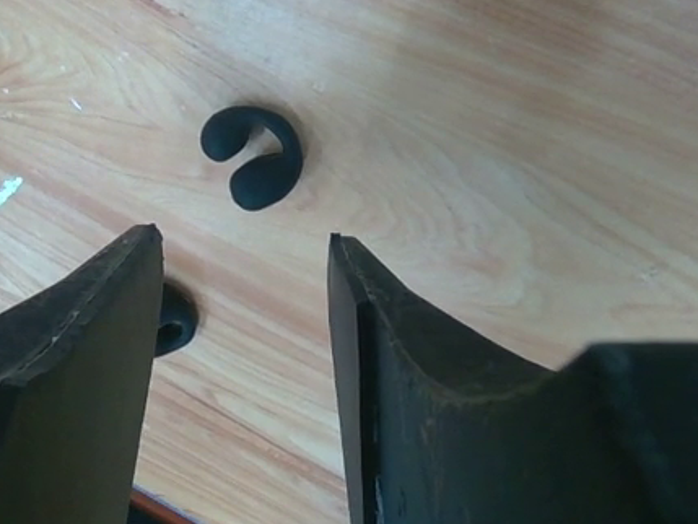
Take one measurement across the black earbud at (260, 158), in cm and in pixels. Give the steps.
Physical span ≈ 2.6 cm
Edge pixels: (228, 107), (284, 197)
Span in the image = √((284 - 228)² + (197 - 107)²) = 106 px
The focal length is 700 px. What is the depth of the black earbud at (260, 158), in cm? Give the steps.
Depth = focal length × physical span / span in the image = 700 × 2.6 / 106 = 17.2 cm
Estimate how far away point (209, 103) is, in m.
0.182
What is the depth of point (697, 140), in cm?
14.1
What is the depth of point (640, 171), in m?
0.148
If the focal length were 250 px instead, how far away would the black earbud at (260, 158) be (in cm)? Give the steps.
Depth = focal length × physical span / span in the image = 250 × 2.6 / 106 = 6.1 cm
